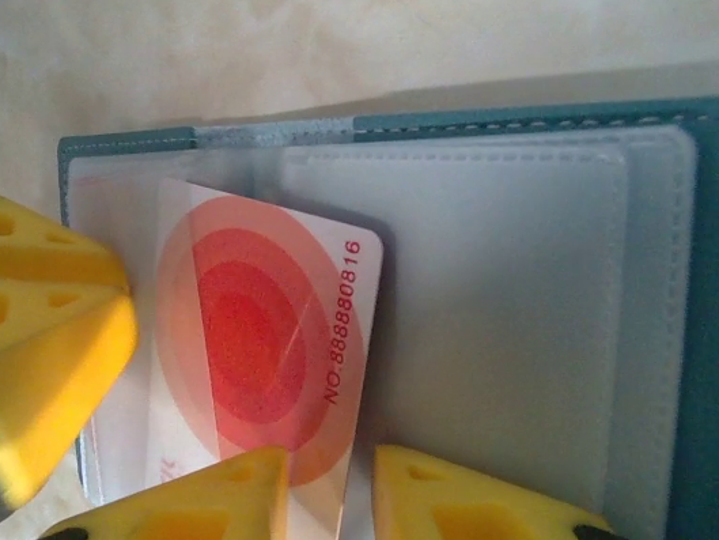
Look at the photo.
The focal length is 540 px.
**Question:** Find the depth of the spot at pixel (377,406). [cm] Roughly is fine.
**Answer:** 9 cm

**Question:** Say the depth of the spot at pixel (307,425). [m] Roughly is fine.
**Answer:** 0.09 m

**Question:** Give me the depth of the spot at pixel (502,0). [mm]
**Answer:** 76 mm

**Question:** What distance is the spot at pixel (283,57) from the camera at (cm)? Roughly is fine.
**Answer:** 10 cm

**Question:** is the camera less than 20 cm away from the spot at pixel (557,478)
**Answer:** Yes

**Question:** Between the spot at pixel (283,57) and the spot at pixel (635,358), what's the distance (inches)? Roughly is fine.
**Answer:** 3 in

